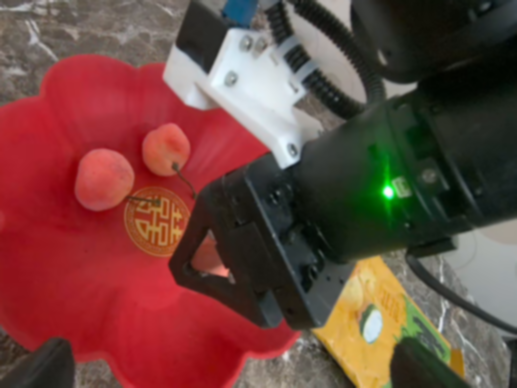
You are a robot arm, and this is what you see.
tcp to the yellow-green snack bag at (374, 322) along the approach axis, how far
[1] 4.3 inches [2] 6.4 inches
2
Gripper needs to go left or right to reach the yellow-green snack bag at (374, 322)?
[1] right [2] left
1
